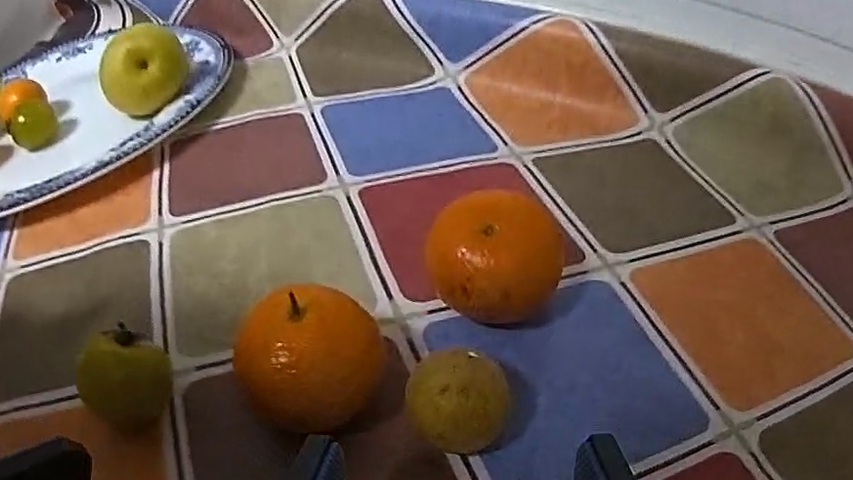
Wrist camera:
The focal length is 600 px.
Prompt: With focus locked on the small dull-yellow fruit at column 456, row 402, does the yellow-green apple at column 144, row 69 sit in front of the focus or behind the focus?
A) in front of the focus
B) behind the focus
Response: B

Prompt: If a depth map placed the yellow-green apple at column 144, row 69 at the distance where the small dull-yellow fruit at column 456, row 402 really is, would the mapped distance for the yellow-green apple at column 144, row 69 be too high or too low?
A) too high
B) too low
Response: B

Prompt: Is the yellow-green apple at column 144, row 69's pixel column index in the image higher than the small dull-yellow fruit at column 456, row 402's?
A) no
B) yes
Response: A

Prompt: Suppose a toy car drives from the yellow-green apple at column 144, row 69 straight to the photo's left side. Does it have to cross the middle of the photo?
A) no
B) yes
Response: A

